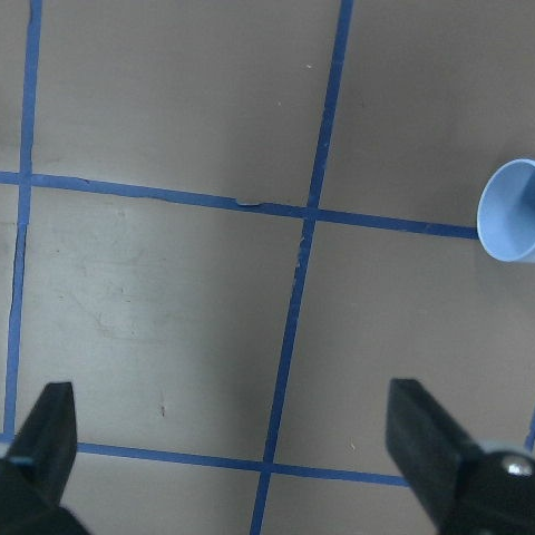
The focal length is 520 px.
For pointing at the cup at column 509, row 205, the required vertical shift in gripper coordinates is up.
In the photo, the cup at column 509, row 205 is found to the right of the gripper.
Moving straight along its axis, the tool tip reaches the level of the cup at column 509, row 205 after 11.4 inches.
